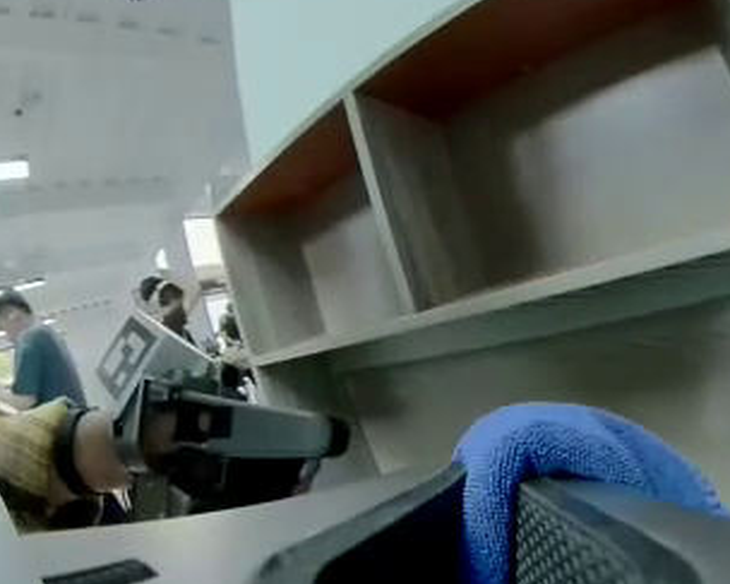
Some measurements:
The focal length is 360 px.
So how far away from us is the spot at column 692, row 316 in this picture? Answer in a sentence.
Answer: Relative to the camera, the spot at column 692, row 316 sits at a depth of 9 in.
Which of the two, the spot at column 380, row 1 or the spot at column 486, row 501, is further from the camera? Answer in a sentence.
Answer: Comparing how far the spot at column 380, row 1 and the spot at column 486, row 501 are from the camera, the farther is the spot at column 380, row 1.
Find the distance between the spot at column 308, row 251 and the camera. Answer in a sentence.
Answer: By my estimate, the spot at column 308, row 251 is 24 in from the camera.
